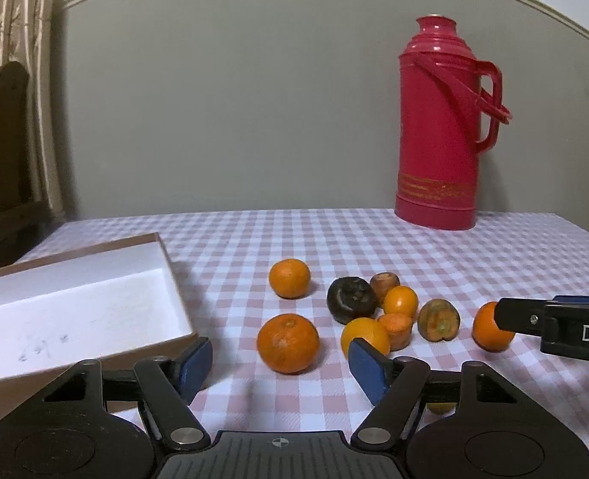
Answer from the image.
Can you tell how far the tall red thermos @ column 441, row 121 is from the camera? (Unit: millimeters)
The camera is 430mm from the tall red thermos @ column 441, row 121.
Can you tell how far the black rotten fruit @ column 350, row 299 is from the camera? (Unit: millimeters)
The camera is 251mm from the black rotten fruit @ column 350, row 299.
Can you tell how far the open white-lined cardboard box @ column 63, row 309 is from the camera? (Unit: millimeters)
The camera is 260mm from the open white-lined cardboard box @ column 63, row 309.
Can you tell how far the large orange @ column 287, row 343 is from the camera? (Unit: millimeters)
The camera is 193mm from the large orange @ column 287, row 343.
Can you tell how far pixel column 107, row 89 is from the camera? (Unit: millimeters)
The camera is 531mm from pixel column 107, row 89.
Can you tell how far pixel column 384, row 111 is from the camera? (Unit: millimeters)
The camera is 556mm from pixel column 384, row 111.
